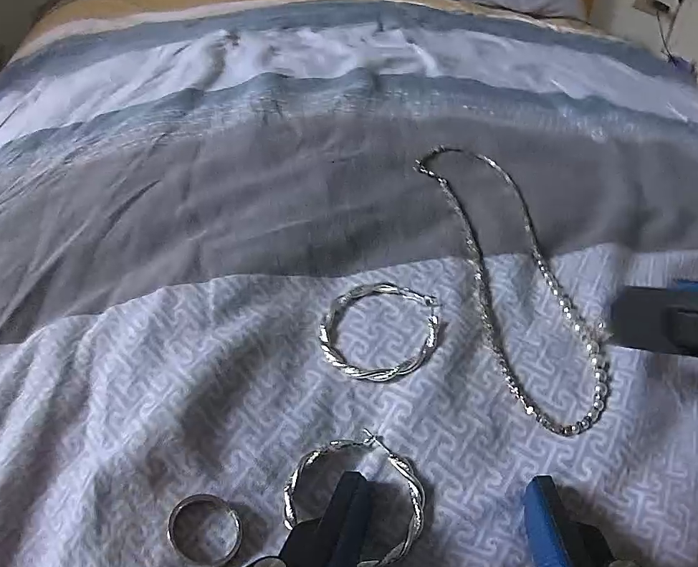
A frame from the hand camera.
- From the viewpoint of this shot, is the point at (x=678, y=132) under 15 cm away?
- No.
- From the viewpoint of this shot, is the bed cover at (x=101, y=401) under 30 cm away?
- Yes.
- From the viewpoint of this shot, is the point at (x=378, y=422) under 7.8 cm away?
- No.
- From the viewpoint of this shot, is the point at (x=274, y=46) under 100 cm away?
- Yes.
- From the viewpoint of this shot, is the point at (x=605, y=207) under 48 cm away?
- Yes.
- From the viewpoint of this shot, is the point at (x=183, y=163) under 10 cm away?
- No.
